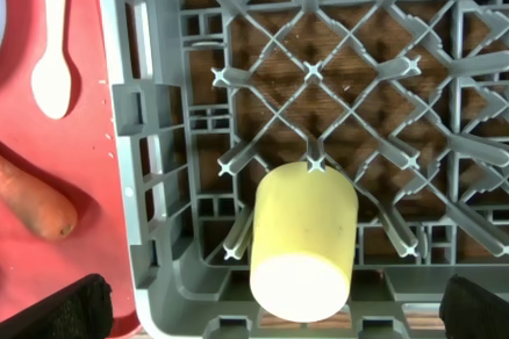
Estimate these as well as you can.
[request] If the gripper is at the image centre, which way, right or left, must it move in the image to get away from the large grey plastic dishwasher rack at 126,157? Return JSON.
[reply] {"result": "right"}
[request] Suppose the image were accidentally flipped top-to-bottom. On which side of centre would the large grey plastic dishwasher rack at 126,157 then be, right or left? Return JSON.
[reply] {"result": "left"}
